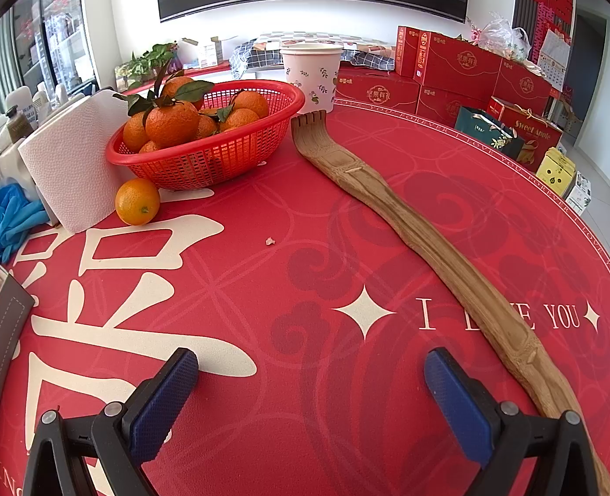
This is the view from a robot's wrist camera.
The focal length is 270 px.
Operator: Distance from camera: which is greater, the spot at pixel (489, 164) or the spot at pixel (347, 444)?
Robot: The spot at pixel (489, 164)
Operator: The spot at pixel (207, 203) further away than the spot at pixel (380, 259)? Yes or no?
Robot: Yes
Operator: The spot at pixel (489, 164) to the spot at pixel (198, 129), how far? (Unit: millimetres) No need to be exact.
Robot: 286 mm
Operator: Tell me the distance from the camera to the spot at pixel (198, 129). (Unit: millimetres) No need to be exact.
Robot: 184 mm
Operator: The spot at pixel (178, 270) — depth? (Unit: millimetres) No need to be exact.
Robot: 145 mm
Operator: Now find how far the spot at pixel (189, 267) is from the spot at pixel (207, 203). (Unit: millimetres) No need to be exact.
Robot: 57 mm
